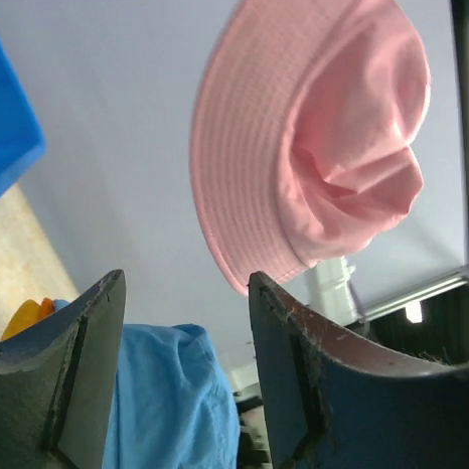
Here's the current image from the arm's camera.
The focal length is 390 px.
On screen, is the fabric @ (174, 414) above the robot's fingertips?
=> no
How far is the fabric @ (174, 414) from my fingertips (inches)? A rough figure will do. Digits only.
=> 6
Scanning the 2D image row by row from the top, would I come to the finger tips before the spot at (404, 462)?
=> yes
